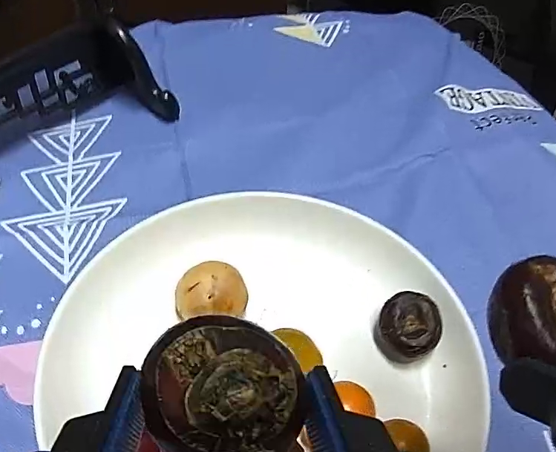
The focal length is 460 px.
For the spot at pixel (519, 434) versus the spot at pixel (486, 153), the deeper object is the spot at pixel (486, 153).
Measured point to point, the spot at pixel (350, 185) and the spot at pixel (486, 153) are 15.5 centimeters apart.
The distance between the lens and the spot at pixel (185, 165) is 37.7 centimeters.
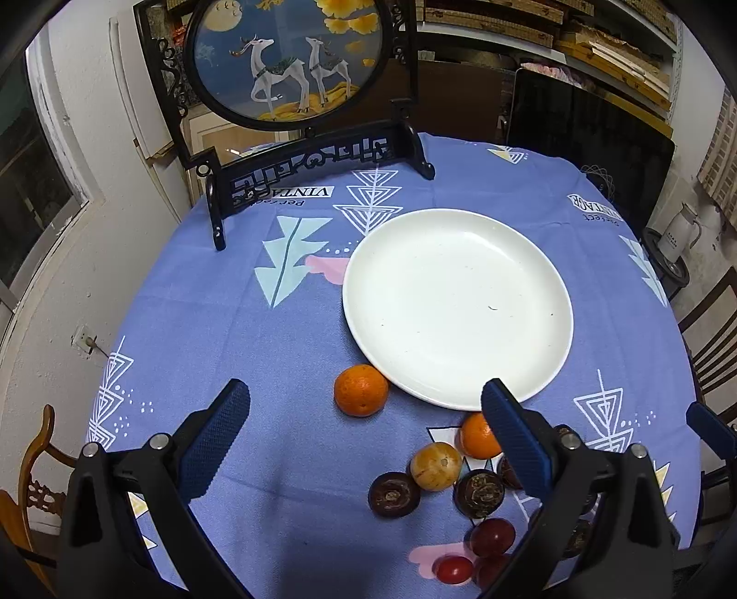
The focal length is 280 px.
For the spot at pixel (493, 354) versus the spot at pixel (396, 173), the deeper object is the spot at pixel (396, 173).
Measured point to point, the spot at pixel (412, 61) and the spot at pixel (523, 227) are 33.2 centimeters apart.
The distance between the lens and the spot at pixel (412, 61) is 33.9 centimeters.
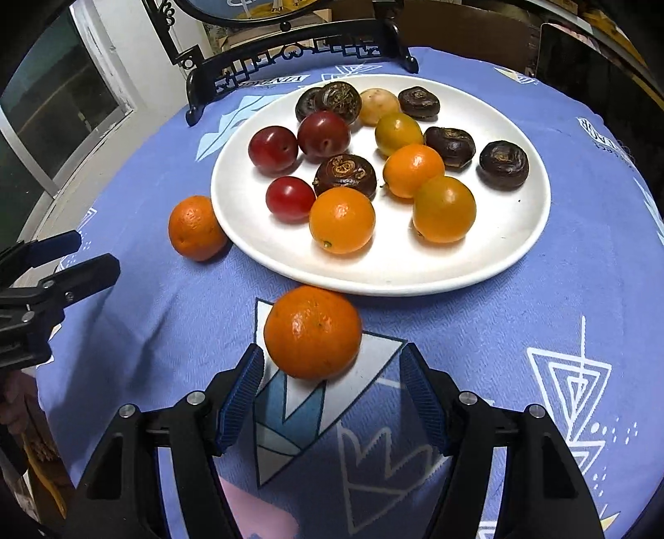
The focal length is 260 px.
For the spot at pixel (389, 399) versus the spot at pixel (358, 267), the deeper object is the spot at pixel (358, 267).
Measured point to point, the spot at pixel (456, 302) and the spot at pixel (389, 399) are 6.4 centimeters apart.
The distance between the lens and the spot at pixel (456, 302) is 13.1 centimeters.
